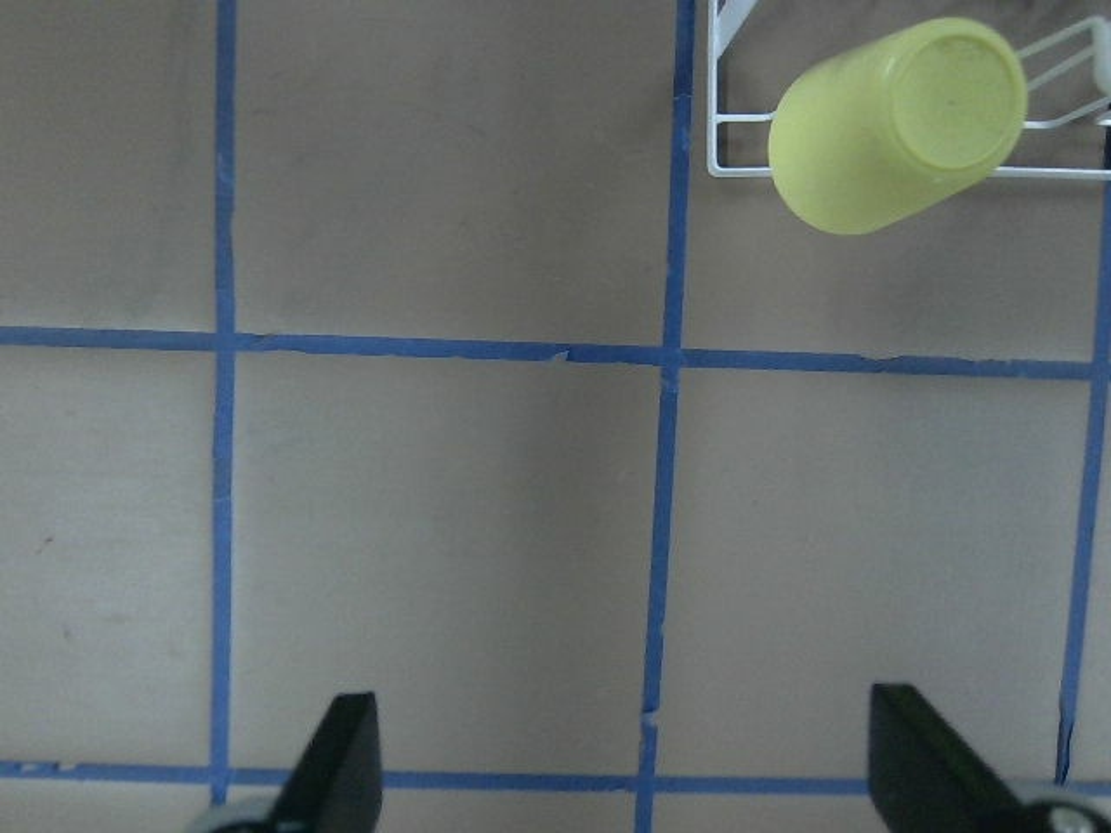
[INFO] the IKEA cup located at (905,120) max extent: 9.9 centimeters
